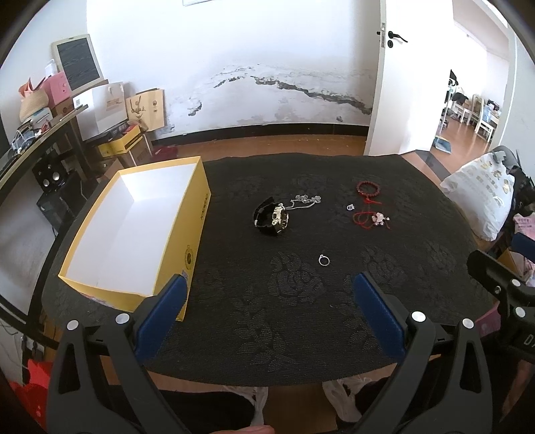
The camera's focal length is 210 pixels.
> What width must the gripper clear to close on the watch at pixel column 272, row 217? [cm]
7.3
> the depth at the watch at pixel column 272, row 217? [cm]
37.5
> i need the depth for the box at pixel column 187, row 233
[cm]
32.8
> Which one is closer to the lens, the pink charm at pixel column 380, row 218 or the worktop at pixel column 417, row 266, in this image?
worktop
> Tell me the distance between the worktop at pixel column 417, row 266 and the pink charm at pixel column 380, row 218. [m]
0.139
